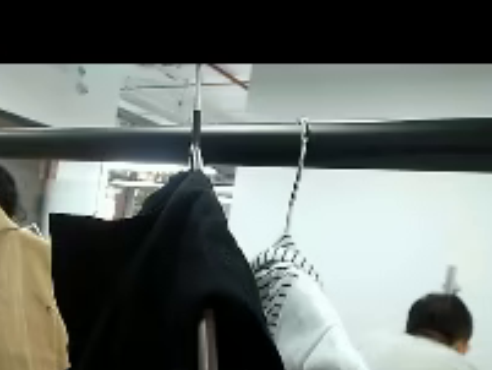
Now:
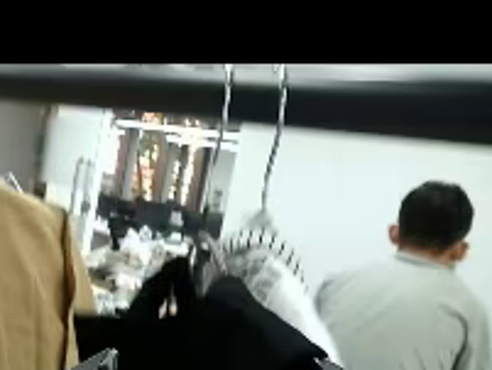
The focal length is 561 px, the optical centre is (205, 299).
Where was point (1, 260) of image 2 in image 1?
[27, 298]
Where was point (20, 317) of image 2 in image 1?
[44, 350]
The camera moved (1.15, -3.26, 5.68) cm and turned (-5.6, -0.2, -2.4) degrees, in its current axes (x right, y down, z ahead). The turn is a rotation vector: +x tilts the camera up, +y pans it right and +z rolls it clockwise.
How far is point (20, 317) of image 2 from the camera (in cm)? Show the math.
Match in image 1: (44, 350)
Lens distortion: small
With the camera's turn undone = (44, 350) rotated by (5.6, 0.2, 2.4) degrees = (46, 288)
Shift in y = 288 - 317 = -29 px
Pixels from centre = 288 - 299 = -11 px
Depth = (focal length * move down - pixels from centre * move ahead) / shift = (561 * (-3.26) - (-11) * 5.68) / (-29) = (-1828.86 - (-62.48)) / (-29) = -1766.38 / (-29) = 60.9 cm
